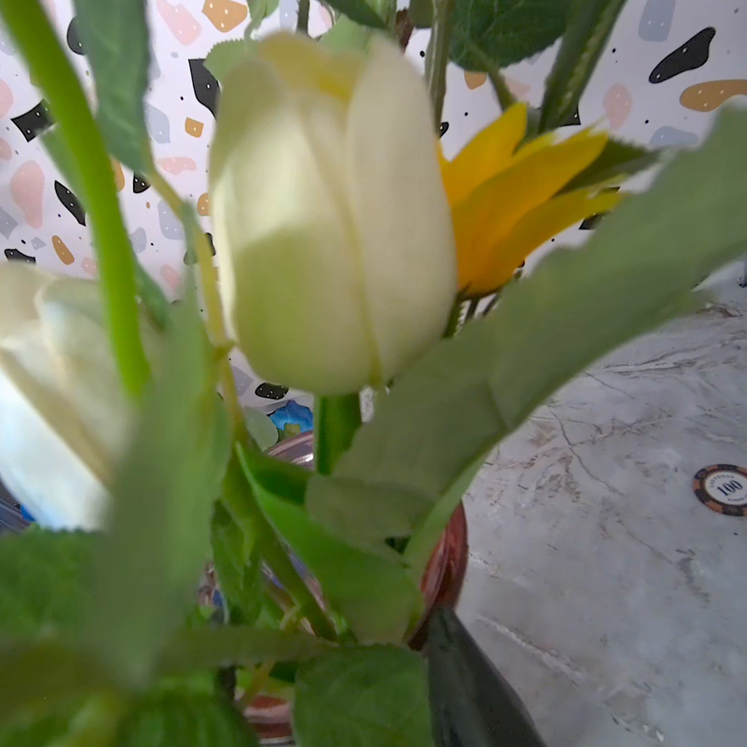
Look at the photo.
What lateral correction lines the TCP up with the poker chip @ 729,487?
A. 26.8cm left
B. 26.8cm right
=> B
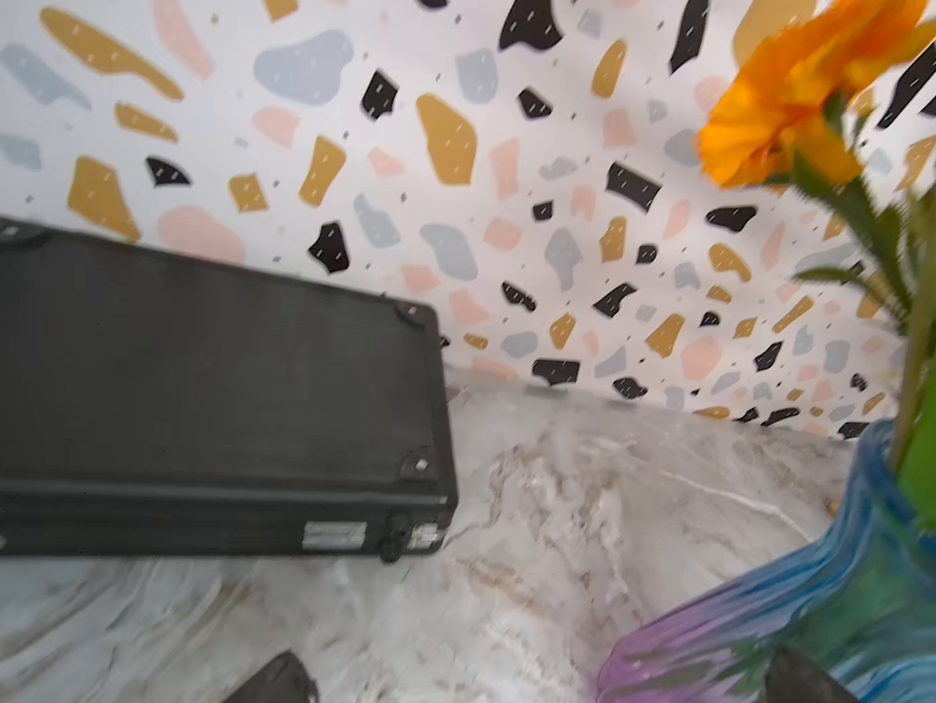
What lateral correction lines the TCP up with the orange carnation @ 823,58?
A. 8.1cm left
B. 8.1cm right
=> B
